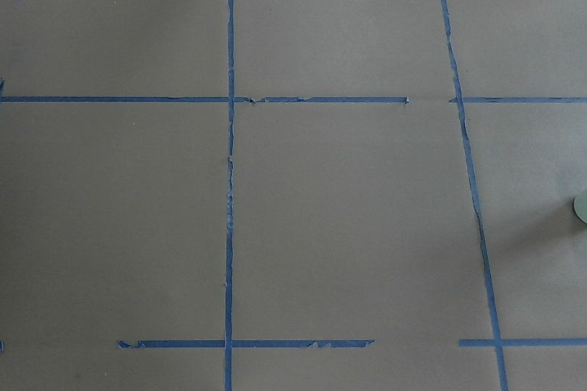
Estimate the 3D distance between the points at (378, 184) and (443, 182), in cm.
10.8
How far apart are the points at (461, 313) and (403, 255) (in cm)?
11.6
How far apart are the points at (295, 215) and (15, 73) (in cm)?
54.8
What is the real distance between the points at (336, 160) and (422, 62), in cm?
25.5
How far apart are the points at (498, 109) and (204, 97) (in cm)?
51.0
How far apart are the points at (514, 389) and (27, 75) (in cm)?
91.6
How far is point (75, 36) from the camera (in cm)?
93.8
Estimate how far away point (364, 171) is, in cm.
85.4
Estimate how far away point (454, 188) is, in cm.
84.5
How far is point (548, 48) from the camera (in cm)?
93.7
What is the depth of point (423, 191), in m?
0.844
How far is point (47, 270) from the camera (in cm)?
79.0
